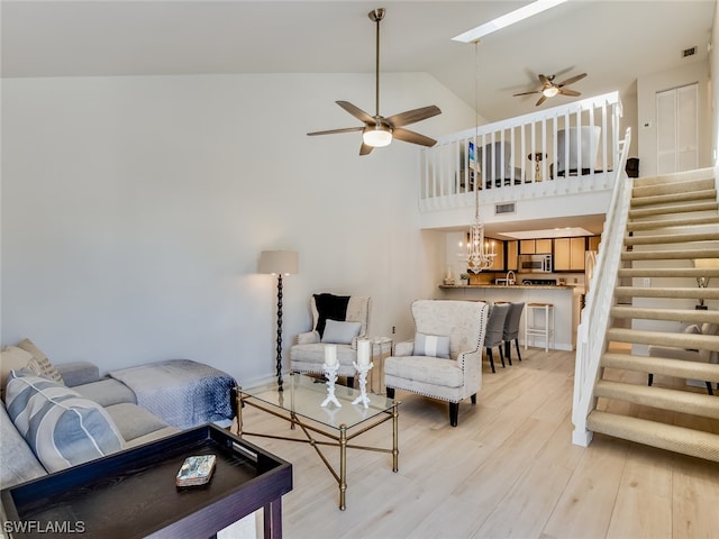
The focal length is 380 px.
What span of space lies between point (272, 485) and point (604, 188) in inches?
204

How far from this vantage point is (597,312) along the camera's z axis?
3.51 m

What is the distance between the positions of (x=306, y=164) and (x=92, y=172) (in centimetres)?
226

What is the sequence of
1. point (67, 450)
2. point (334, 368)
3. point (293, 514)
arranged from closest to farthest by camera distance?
point (67, 450), point (293, 514), point (334, 368)

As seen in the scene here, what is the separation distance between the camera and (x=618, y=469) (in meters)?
2.47

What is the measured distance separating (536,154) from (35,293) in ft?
20.0

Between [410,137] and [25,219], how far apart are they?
9.96 feet

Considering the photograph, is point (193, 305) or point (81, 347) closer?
point (81, 347)

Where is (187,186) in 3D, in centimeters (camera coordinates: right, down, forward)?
(-164, -79, 364)

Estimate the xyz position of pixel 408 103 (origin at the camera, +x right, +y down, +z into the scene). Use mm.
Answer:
(791, -2683, 6199)

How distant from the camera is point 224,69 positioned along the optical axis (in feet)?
12.3

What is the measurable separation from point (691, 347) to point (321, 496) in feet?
10.1

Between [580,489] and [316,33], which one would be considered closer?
[580,489]

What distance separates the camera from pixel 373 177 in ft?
18.4

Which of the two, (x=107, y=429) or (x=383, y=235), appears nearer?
(x=107, y=429)

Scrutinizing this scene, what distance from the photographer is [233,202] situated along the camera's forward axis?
3.99 meters

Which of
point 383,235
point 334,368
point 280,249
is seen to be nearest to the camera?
point 334,368

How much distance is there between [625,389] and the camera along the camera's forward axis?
2.98 meters

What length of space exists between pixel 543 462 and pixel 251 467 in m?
2.17

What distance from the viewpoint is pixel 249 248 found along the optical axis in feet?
13.5

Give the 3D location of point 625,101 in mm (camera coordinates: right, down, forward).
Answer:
(5272, -3332, 7598)

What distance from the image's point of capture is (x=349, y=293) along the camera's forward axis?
17.3 ft

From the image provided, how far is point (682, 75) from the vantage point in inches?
258
